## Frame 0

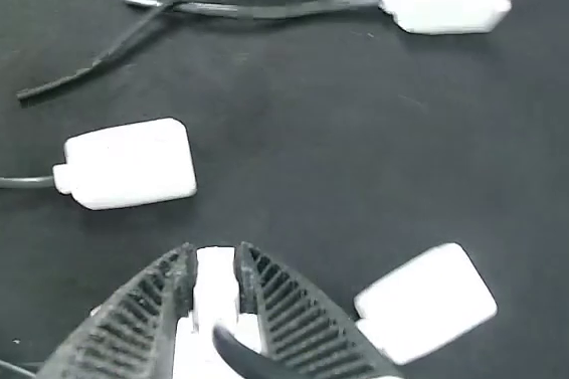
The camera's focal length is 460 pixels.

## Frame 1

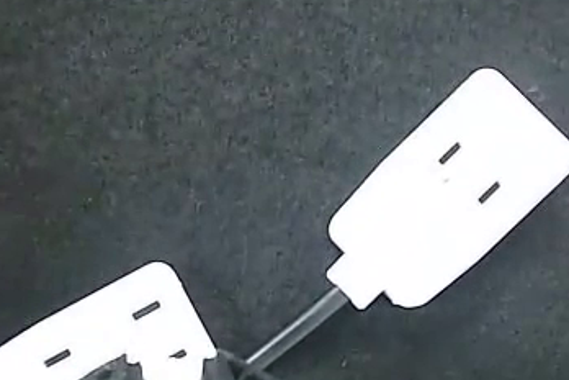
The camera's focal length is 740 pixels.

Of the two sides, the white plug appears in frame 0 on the left.
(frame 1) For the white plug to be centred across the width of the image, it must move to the left.
